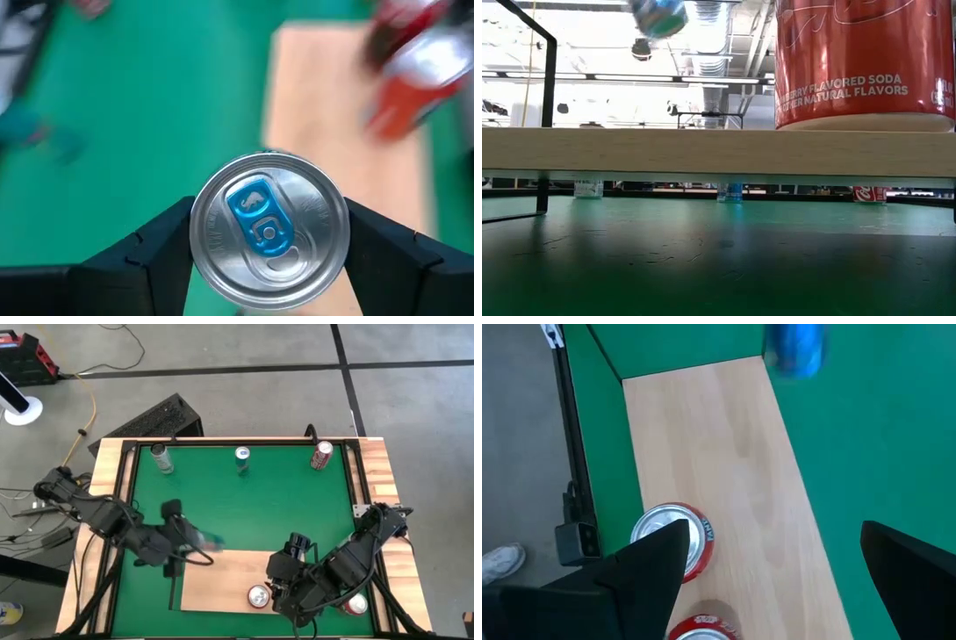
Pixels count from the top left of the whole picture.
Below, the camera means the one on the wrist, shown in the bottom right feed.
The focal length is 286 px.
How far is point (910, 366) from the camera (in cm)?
47.8
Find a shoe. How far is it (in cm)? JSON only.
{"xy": [498, 563], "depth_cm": 96.1}
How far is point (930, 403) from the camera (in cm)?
46.1
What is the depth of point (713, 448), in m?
0.369
